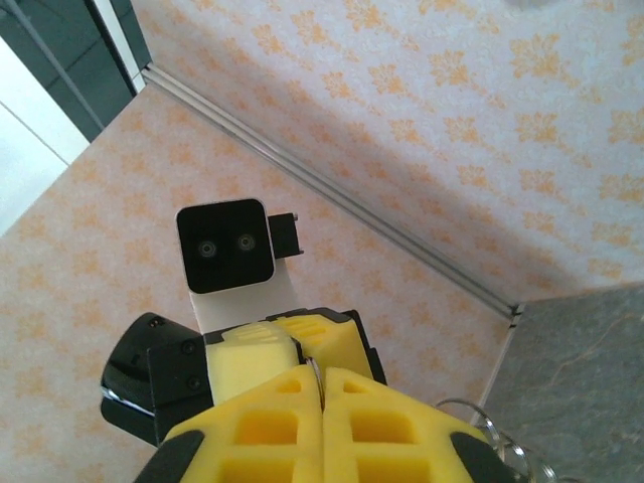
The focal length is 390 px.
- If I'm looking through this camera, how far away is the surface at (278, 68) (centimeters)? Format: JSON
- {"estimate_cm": 62.9}
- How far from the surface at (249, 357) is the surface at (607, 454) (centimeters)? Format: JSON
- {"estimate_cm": 54.7}
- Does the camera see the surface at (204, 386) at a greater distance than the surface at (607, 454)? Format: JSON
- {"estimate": false}
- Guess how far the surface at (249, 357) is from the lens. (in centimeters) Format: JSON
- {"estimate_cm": 11.0}
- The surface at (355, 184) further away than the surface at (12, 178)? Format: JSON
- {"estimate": false}
